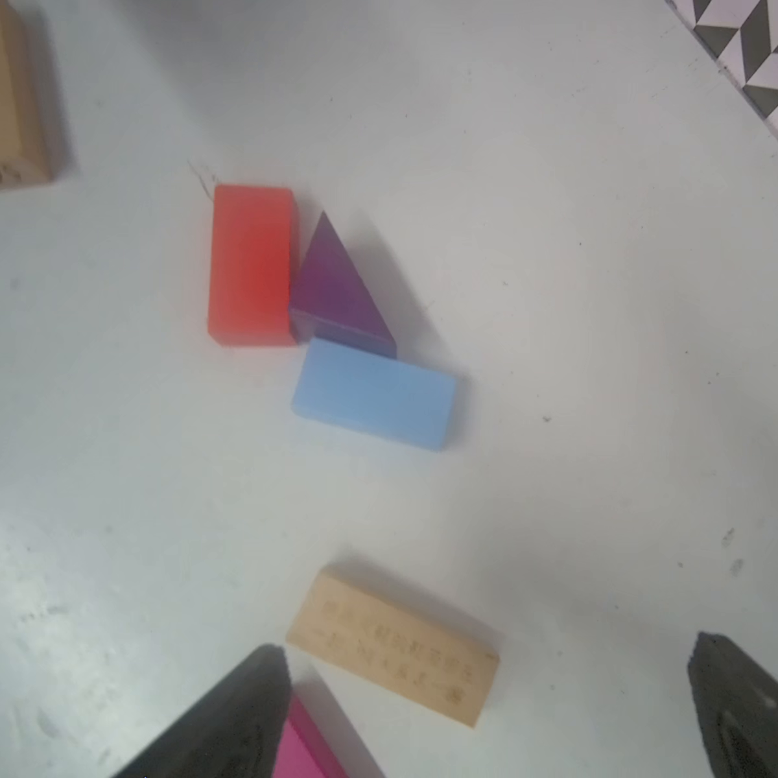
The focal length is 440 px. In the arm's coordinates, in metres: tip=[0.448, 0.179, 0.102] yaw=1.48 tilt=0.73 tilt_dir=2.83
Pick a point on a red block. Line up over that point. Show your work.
Red block: pixel (255, 212)
Spot straight below the gripper: (409, 586)
Offset right in the picture: about -0.067 m
Offset up in the picture: about 0.131 m
Picture right, in the arm's axes = (cos(yaw), sin(yaw)) = (cos(1.48), sin(1.48)) = (0.091, 0.996)
Picture up, in the arm's axes = (-sin(yaw), cos(yaw)) = (-0.996, 0.091)
Move = offset right * picture right + offset up * picture up = -0.067 * (0.091, 0.996) + 0.131 * (-0.996, 0.091) = (-0.137, -0.055) m
New position = tip + move = (0.448, 0.179) + (-0.137, -0.055) = (0.311, 0.124) m
Length of the move = sqrt((-0.137)^2 + (-0.055)^2) = 0.148 m
Already lined up (within 0.02 m)? 0.148 >= 0.02, so no
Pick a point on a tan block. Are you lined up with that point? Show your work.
Tan block: pixel (350, 627)
Spot straight below the gripper: (409, 586)
Offset right in the picture: about -0.022 m
Offset up in the picture: about -0.011 m
Picture right, in the arm's axes = (cos(yaw), sin(yaw)) = (cos(1.48), sin(1.48)) = (0.091, 0.996)
Picture up, in the arm's axes = (-sin(yaw), cos(yaw)) = (-0.996, 0.091)
Move = offset right * picture right + offset up * picture up = -0.022 * (0.091, 0.996) + (-0.011) * (-0.996, 0.091) = (0.009, -0.023) m
New position = tip + move = (0.448, 0.179) + (0.009, -0.023) = (0.457, 0.156) m
Length of the move = sqrt(0.009^2 + (-0.023)^2) = 0.025 m
Lined up (within 0.02 m)? 0.025 >= 0.02, so no
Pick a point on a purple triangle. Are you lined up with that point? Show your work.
Purple triangle: pixel (333, 309)
Spot straight below the gripper: (409, 586)
Offset right in the picture: about -0.035 m
Offset up in the picture: about 0.093 m
Picture right, in the arm's axes = (cos(yaw), sin(yaw)) = (cos(1.48), sin(1.48)) = (0.091, 0.996)
Picture up, in the arm's axes = (-sin(yaw), cos(yaw)) = (-0.996, 0.091)
Move = offset right * picture right + offset up * picture up = -0.035 * (0.091, 0.996) + 0.093 * (-0.996, 0.091) = (-0.096, -0.026) m
New position = tip + move = (0.448, 0.179) + (-0.096, -0.026) = (0.352, 0.153) m
Length of the move = sqrt((-0.096)^2 + (-0.026)^2) = 0.099 m
Lined up (within 0.02 m)? 0.099 >= 0.02, so no
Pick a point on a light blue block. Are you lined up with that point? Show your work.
Light blue block: pixel (359, 390)
Spot straight below the gripper: (409, 586)
Offset right in the picture: about -0.023 m
Offset up in the picture: about 0.067 m
Picture right, in the arm's axes = (cos(yaw), sin(yaw)) = (cos(1.48), sin(1.48)) = (0.091, 0.996)
Picture up, in the arm's axes = (-sin(yaw), cos(yaw)) = (-0.996, 0.091)
Move = offset right * picture right + offset up * picture up = -0.023 * (0.091, 0.996) + 0.067 * (-0.996, 0.091) = (-0.069, -0.017) m
New position = tip + move = (0.448, 0.179) + (-0.069, -0.017) = (0.379, 0.162) m
Length of the move = sqrt((-0.069)^2 + (-0.017)^2) = 0.071 m
Lined up (within 0.02 m)? 0.071 >= 0.02, so no
